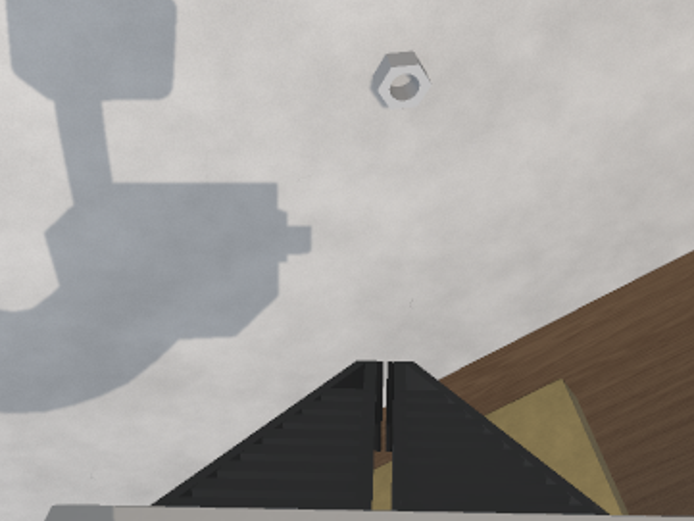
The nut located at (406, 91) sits 321 millimetres from the camera.
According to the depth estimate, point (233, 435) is 484 millimetres from the camera.
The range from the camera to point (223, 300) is 396 millimetres.
